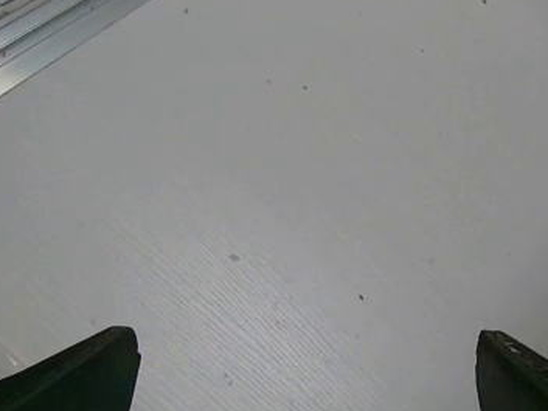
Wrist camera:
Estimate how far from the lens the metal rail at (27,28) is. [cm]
38.8
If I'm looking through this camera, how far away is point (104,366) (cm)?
13.0
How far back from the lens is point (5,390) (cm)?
10.3
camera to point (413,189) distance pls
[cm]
43.8
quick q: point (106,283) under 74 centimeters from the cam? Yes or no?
Yes
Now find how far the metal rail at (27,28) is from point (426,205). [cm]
28.1
